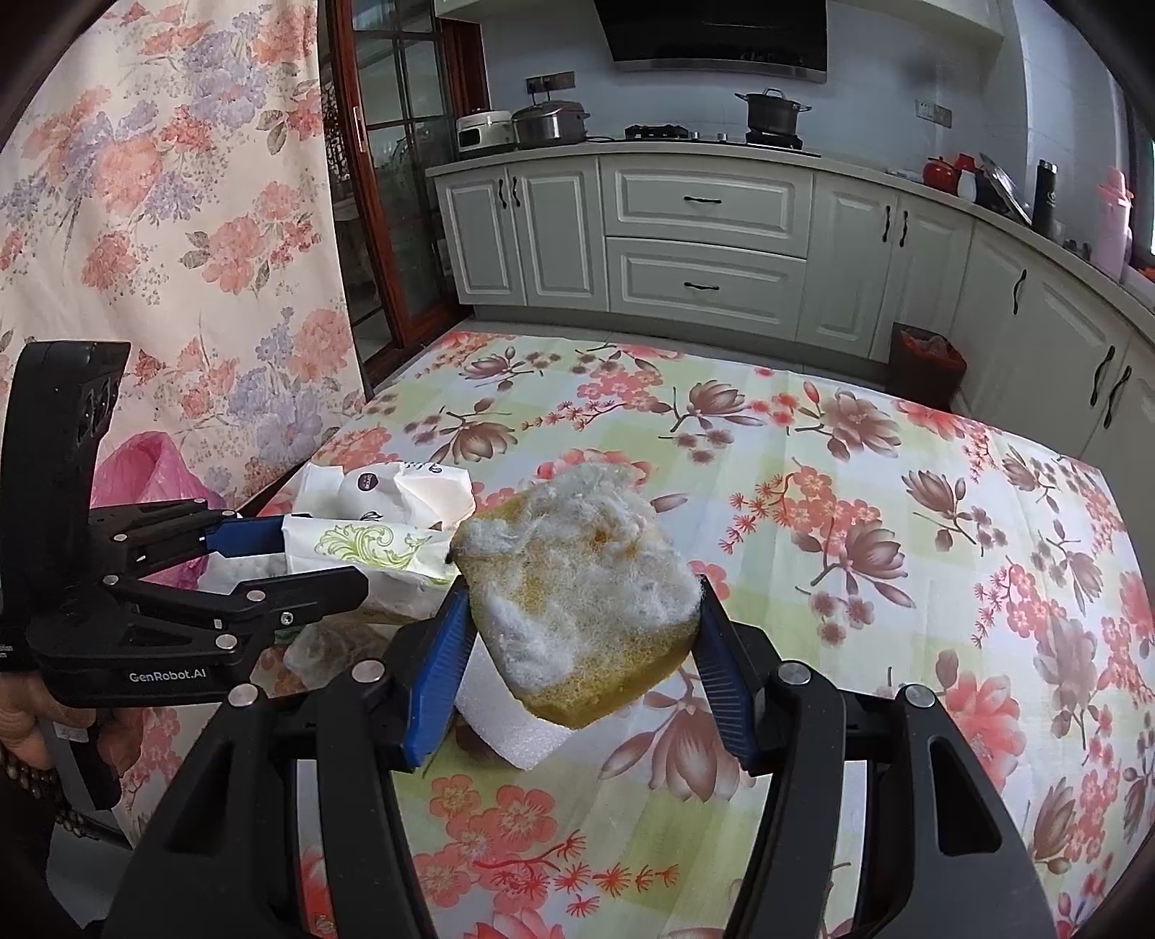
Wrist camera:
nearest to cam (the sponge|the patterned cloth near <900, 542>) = sponge
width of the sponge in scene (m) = 0.052
